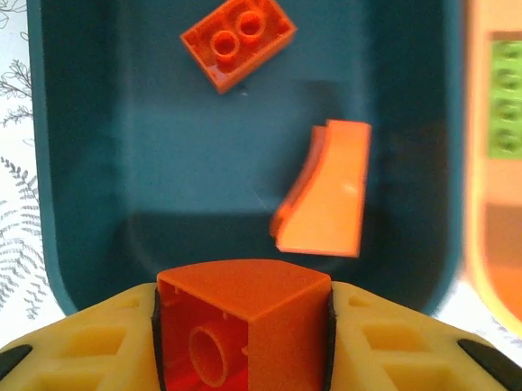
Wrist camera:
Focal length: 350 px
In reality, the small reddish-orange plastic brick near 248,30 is 3.4 cm wide.
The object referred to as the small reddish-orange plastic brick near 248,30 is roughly 4.8 cm long.
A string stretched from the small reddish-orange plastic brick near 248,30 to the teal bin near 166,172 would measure 8.7 cm.
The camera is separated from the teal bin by 19.7 cm.
